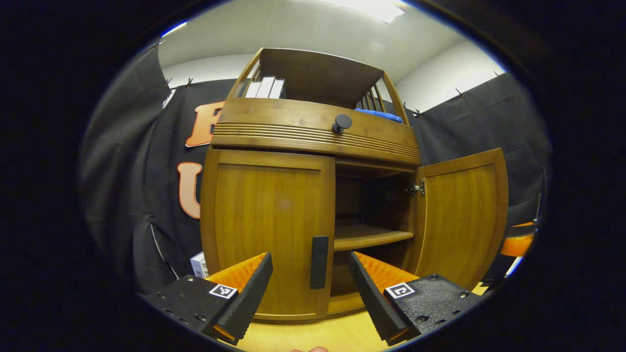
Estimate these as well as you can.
Input: Which is at a greater distance from the camera, the dark vertical handle at <319, 262> or the round dark knob at <342, 122>?
Output: the round dark knob
Input: Is the wooden shoe cabinet at <313, 127> less than 0.2 m from the camera? Reply YES or NO.
Output: NO
Input: So how far is the dark vertical handle at <319, 262> from the blue cloth at <379, 114>?
Output: 0.479 m
Input: Based on this photo, what's the distance between the wooden shoe cabinet at <313, 127> and the round dark knob at <342, 122>?
Output: 0.066 m
Input: Report the point-to-point distance between pixel <403, 150> and the shelf at <371, 237>.
Output: 0.279 m
